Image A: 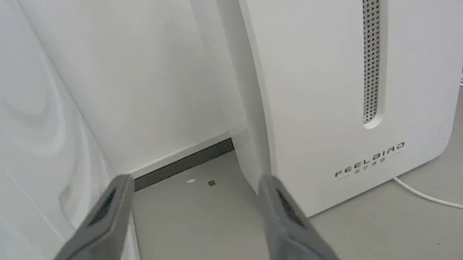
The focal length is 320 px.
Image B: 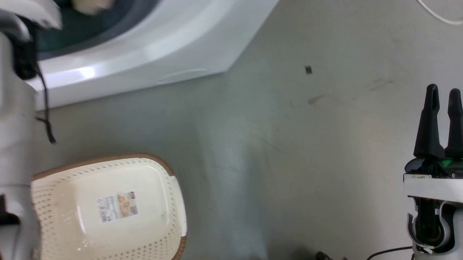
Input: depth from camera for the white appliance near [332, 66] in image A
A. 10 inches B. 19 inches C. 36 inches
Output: B
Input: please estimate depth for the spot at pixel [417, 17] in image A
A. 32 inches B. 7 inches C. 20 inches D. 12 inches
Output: C
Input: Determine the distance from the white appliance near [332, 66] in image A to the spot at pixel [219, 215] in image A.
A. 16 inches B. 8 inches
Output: A
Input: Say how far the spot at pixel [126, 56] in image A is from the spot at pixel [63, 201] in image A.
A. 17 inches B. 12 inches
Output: A
